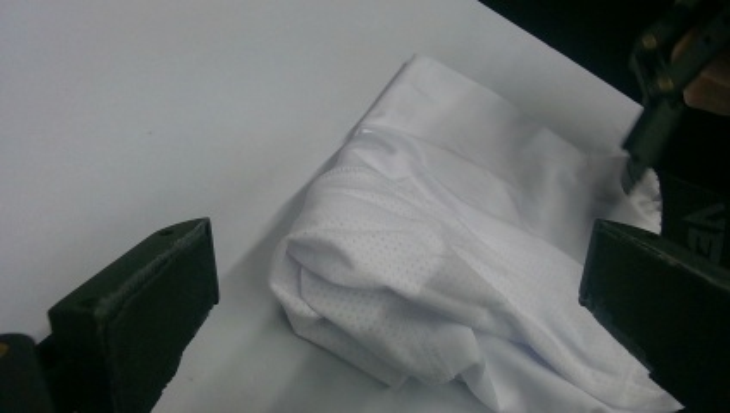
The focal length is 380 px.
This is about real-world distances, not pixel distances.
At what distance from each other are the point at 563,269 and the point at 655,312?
5.11 inches

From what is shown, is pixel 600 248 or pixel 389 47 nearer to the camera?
pixel 600 248

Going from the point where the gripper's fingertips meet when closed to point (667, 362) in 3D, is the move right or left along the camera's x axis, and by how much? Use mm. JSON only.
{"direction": "right", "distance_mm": 45}

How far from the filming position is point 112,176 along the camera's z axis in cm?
14.0

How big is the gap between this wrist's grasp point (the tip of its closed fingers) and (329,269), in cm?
2.4

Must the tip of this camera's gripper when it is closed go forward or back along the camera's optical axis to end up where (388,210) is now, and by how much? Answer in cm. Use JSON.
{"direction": "forward", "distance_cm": 2.4}

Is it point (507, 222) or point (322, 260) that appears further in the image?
point (507, 222)

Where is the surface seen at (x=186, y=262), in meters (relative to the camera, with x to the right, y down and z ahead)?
(-0.036, 0.011, 0.075)

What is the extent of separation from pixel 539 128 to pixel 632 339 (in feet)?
0.792

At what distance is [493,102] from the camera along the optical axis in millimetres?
281

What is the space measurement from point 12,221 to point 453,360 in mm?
148

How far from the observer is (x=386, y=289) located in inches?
4.80

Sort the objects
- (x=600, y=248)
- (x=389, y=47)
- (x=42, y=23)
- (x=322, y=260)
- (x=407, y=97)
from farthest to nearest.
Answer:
(x=389, y=47) → (x=407, y=97) → (x=42, y=23) → (x=322, y=260) → (x=600, y=248)

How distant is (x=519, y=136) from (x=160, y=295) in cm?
25.5

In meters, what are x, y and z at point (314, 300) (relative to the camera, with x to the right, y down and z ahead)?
(-0.017, 0.030, 0.121)

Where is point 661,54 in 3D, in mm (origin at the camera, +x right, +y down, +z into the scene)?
(152, -78, 190)

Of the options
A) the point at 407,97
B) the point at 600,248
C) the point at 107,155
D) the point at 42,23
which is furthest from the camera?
the point at 407,97

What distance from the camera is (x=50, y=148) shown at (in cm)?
13.8

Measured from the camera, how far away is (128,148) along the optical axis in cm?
14.9

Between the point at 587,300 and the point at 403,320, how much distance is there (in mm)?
56

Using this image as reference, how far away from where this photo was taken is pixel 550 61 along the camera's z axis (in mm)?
380

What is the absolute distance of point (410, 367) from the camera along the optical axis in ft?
0.389

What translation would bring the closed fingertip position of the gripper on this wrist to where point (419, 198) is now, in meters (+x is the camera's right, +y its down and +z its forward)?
(0.015, -0.011, 0.056)

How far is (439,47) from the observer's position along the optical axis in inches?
12.06

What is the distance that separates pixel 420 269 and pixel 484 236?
7.9cm

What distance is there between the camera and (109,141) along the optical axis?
0.485 ft

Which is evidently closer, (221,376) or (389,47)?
(221,376)
